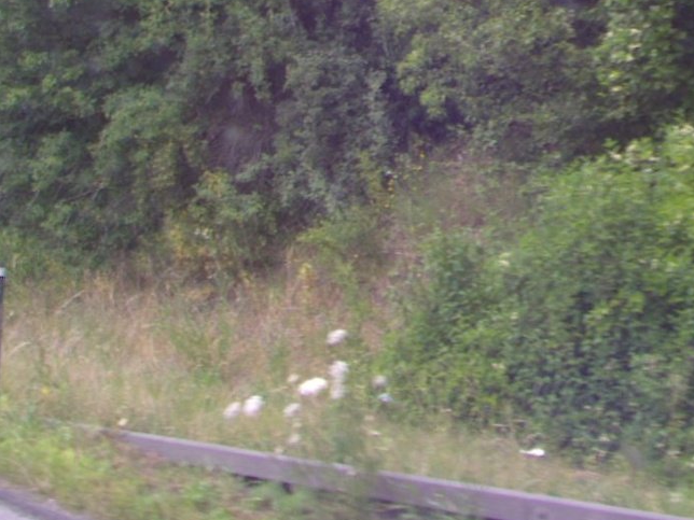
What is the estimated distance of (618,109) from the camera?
908cm

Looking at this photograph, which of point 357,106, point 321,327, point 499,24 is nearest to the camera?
point 321,327

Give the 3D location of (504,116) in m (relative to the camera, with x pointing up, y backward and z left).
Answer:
(1.41, -10.73, -1.63)

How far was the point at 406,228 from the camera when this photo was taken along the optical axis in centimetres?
1100

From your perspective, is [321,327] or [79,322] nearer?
[321,327]

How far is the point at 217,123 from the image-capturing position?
12679 millimetres

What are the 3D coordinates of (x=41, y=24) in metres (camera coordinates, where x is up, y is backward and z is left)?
(3.08, -14.66, 4.08)

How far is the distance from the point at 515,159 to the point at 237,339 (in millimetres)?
3135

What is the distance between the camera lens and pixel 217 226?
12.4m

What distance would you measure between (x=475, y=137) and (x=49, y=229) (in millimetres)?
5798

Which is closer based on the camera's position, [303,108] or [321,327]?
[321,327]

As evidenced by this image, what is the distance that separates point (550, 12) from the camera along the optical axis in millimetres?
10701

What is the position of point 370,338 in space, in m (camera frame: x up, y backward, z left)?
(-0.66, -9.51, -0.23)

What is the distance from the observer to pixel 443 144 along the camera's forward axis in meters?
12.7

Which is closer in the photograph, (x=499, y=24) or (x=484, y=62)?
(x=484, y=62)

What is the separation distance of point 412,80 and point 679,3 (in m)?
3.66

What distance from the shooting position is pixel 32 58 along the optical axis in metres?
13.5

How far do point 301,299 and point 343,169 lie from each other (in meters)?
1.65

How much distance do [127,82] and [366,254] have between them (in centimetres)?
464

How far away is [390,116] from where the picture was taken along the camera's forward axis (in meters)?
12.3

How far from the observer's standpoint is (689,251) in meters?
6.74

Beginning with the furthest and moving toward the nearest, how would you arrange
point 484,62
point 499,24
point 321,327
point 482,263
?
point 499,24 → point 484,62 → point 321,327 → point 482,263

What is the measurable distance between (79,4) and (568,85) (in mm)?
7469
